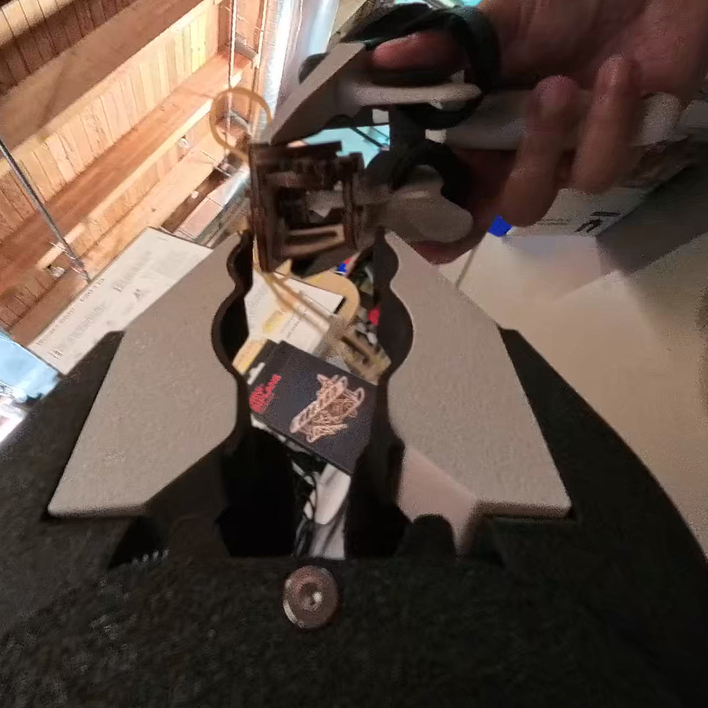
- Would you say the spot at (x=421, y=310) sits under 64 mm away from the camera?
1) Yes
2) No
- 2)
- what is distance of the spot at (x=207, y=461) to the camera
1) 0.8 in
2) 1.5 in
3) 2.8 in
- 3)
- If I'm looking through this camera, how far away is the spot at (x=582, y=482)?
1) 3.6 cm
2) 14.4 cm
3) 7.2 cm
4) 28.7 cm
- 3)
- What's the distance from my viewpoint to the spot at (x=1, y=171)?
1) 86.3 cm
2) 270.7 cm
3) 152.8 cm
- 2)
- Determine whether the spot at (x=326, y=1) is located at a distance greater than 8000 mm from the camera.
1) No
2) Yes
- 1)
